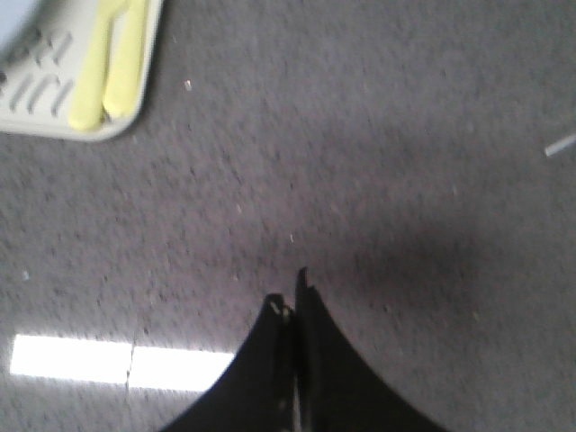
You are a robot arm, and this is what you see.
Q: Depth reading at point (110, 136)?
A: 31.2 cm
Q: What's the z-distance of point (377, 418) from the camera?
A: 6.3 cm
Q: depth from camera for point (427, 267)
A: 30.9 cm
